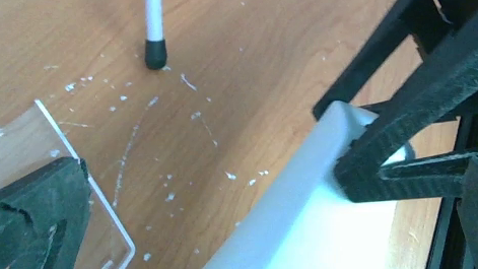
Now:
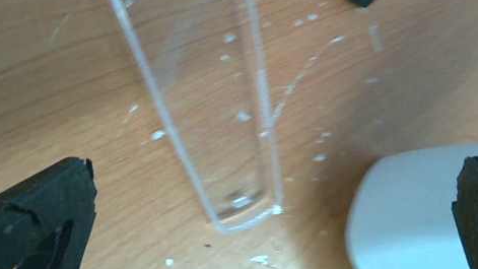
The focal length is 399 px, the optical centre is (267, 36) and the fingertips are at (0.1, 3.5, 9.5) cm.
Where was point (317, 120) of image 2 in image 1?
[157, 170]
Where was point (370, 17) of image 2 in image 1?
[177, 69]
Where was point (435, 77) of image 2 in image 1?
[257, 80]
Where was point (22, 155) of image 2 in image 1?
out of view
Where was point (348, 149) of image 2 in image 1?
[194, 177]
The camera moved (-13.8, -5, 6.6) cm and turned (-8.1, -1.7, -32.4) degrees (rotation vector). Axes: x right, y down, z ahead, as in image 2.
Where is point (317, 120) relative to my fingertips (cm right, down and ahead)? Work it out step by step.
Same point in image 1: (157, 170)
Lens distortion: small
With the camera's turn undone = (157, 170) rotated by (8.1, 1.7, 32.4) degrees = (134, 39)
Parallax in x = 134 - 317 = -183 px
Pixels from centre = 134 - 267 = -133 px
Depth = (focal length * move right - pixels from centre * move ahead) / parallax = (399 * (-13.8) - (-133) * 6.6) / (-183) = (-5506.2 - (-877.8)) / (-183) = -4628.4 / (-183) = 25.3 cm
Right of the camera = (x - centre x) * depth / focal length = (317 - 267) * 25.3 / 399 = 3.2 cm
Down from the camera = (y - centre y) * depth / focal length = (120 - 36) * 25.3 / 399 = 5.3 cm
Offset = (right, down, depth) - fingertips = (3.2, 5.3, 25.3) - (0.1, 3.5, 9.5) = (3.1, 1.8, 15.8) cm
If I closed now, would that point be between the fingertips? no
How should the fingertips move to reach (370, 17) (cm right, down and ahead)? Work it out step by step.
Same point in image 1: (177, 69)
Lens distortion: small
With the camera's turn undone = (177, 69) rotated by (8.1, 1.7, 32.4) degrees = (200, -35)
Parallax in x = 200 - 370 = -170 px
Pixels from centre = 200 - 267 = -67 px
Depth = (focal length * move right - pixels from centre * move ahead) / parallax = (399 * (-13.8) - (-67) * 6.6) / (-170) = (-5506.2 - (-442.2)) / (-170) = -5064 / (-170) = 29.8 cm
Right of the camera = (x - centre x) * depth / focal length = (370 - 267) * 29.8 / 399 = 7.7 cm
Down from the camera = (y - centre y) * depth / focal length = (17 - 36) * 29.8 / 399 = -1.4 cm
Offset = (right, down, depth) - fingertips = (7.7, -1.4, 29.8) - (0.1, 3.5, 9.5) = (7.6, -4.9, 20.3) cm
If I closed now, would that point be between the fingertips? no
